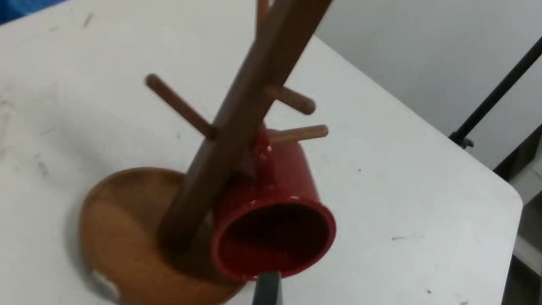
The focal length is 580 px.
The breadth of the red mug is about 96 millimeters.
The red mug appears at a camera distance of 503 millimeters.
